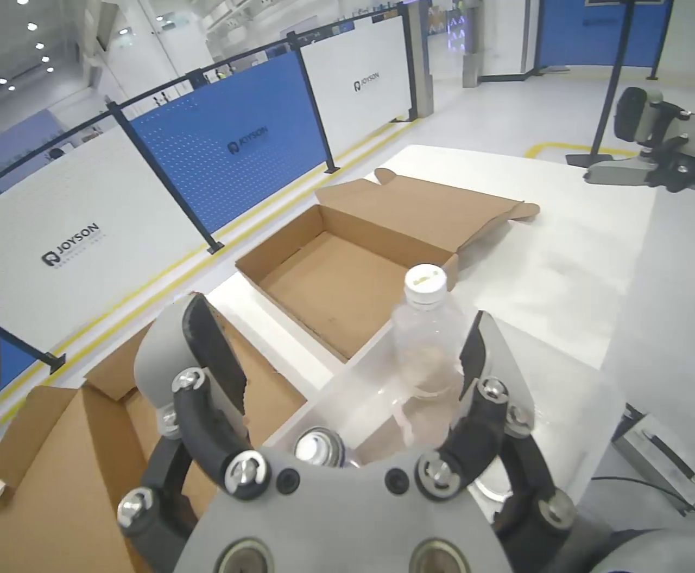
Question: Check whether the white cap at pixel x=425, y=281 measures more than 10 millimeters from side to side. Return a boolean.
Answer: True

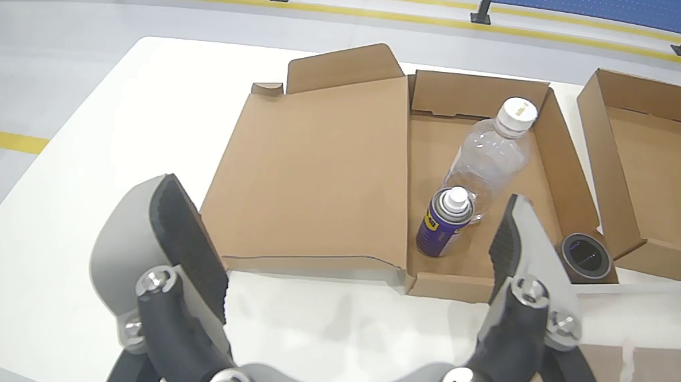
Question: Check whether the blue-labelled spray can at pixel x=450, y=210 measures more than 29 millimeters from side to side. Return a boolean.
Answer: True

